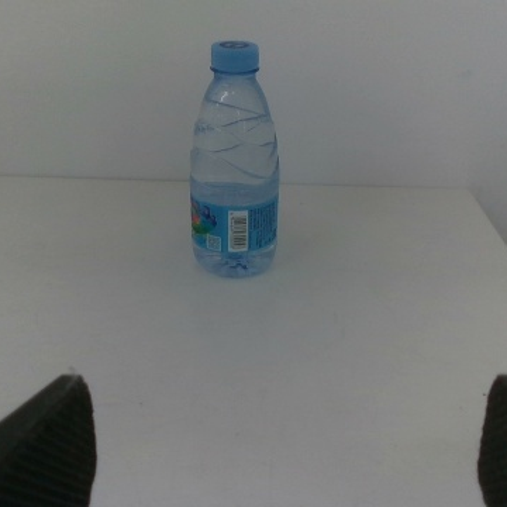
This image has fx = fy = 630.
Approach-axis distance from fingertips to the bottle located at (x=234, y=175), please. Reply in plain English.
Answer:
334 mm ahead.
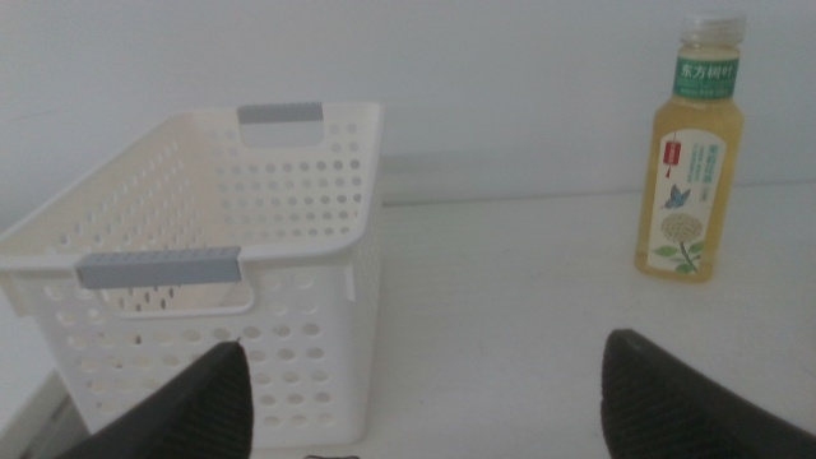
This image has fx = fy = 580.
Approach-axis distance from fingertips to the bottle located at (x=698, y=120), please. Reply in plain English.
Answer:
309 mm ahead.
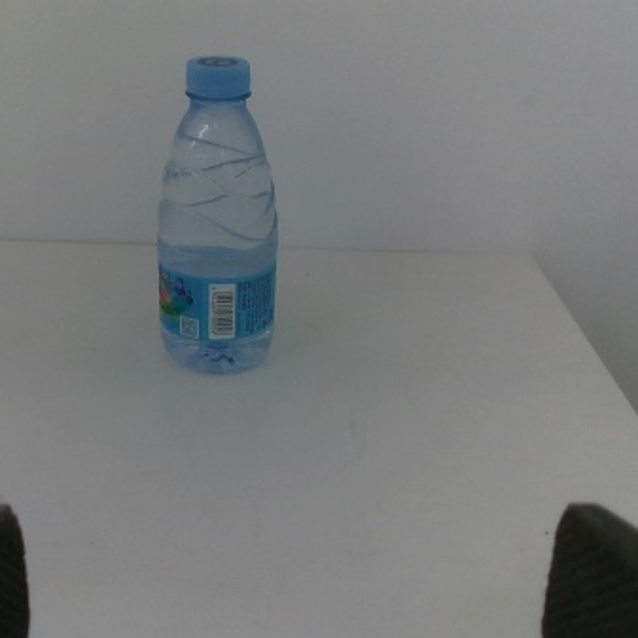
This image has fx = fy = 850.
Approach-axis distance from fingertips to the bottle located at (x=218, y=192), please. Reply in plain English.
Answer:
335 mm ahead.
